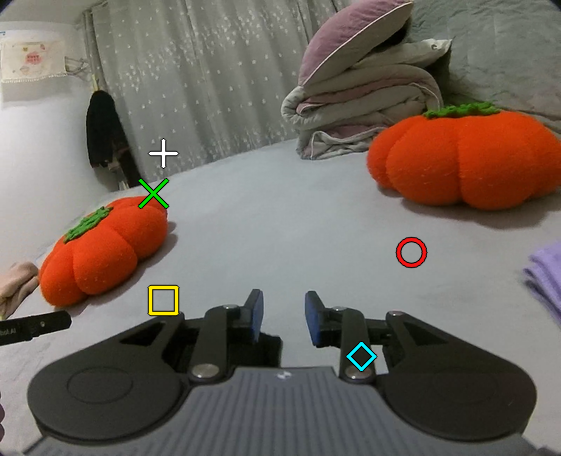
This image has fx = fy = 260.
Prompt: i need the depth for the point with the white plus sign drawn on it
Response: 219.6 cm

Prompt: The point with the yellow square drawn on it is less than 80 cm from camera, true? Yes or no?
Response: Yes

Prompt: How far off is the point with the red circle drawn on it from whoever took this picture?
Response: 28.5 cm

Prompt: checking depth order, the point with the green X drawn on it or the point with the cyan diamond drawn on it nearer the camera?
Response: The point with the cyan diamond drawn on it

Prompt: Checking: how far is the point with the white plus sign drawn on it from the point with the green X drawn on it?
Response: 133.7 cm

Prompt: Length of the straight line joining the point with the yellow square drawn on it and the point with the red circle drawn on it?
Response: 33.9 cm

